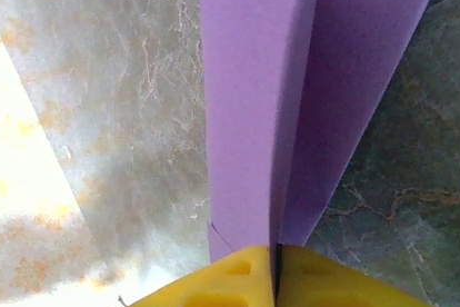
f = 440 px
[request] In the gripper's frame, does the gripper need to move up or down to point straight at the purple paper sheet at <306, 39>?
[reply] up
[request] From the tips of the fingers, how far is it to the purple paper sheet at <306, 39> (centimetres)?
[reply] 4.9
